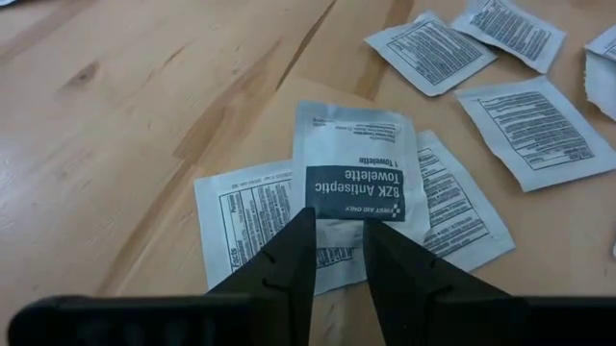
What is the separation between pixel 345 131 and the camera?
12.1cm

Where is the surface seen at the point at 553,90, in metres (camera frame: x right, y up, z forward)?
(0.121, 0.042, 0.154)

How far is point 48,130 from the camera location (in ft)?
0.406

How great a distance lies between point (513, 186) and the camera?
0.125 metres

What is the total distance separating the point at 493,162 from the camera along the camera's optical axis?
0.430 feet

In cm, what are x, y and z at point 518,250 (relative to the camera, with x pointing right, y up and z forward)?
(7.5, -2.7, 11.2)

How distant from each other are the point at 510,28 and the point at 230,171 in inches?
6.97

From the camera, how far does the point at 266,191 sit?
0.379 ft

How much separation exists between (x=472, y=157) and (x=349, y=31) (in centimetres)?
9.3

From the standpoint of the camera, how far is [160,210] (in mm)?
110

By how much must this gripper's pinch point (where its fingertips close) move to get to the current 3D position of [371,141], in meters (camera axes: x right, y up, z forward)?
(0.013, 0.032, 0.011)

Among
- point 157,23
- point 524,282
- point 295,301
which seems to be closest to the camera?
point 295,301

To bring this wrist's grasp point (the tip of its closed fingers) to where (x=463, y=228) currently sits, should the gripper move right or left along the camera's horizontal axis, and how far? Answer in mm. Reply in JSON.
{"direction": "right", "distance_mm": 46}

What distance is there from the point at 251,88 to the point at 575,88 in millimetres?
163

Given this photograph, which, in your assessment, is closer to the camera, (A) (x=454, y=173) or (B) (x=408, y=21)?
(A) (x=454, y=173)

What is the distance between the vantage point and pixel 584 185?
128 mm

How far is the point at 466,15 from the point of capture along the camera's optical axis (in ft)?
0.591

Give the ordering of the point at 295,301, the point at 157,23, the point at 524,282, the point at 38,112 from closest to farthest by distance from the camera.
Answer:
the point at 295,301, the point at 524,282, the point at 38,112, the point at 157,23

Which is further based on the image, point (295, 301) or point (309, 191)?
point (309, 191)

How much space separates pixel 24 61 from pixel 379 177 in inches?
6.58

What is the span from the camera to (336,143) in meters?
0.119

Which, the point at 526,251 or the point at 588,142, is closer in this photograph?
the point at 526,251

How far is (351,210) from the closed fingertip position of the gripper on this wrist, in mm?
8

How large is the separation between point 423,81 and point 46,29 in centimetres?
18.8

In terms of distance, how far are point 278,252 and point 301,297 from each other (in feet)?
0.046

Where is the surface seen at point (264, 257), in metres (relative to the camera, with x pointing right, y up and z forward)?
(-0.011, -0.020, 0.075)

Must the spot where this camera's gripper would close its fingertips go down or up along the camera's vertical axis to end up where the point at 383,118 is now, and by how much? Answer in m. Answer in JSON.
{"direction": "up", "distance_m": 0.042}
